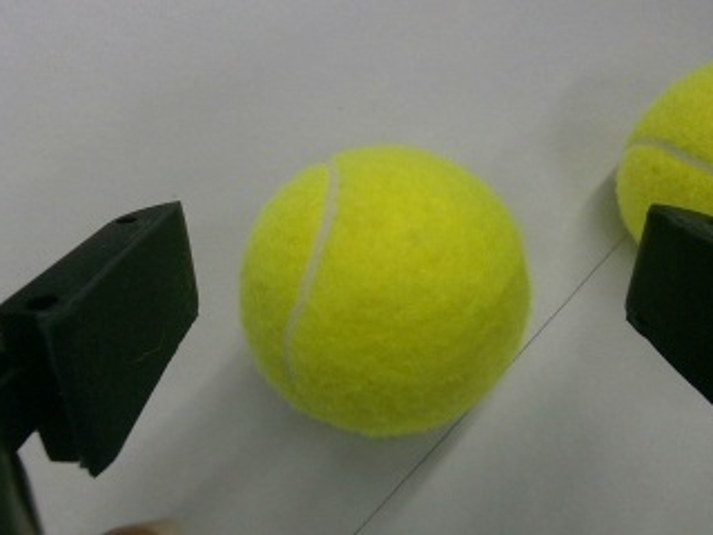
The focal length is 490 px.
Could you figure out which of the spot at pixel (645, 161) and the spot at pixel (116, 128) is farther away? spot at pixel (116, 128)
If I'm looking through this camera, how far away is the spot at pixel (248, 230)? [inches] 6.0
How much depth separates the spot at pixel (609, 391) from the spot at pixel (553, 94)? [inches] 1.4
